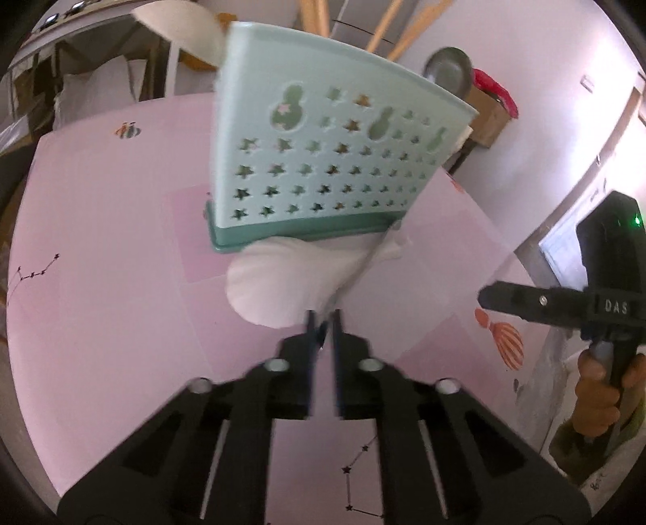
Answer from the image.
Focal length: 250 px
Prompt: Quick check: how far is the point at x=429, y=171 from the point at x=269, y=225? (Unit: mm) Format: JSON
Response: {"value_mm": 139}

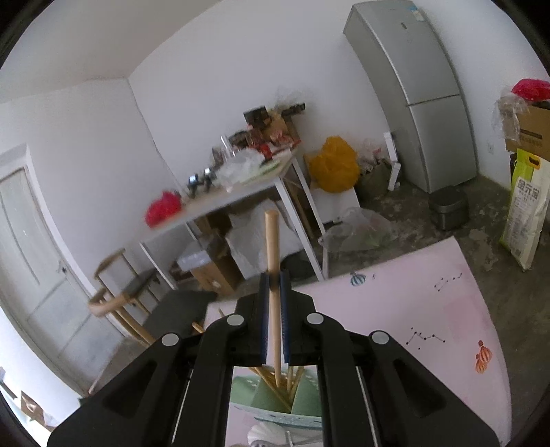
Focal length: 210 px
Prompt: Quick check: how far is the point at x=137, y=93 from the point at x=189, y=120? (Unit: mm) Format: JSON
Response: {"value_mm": 1029}

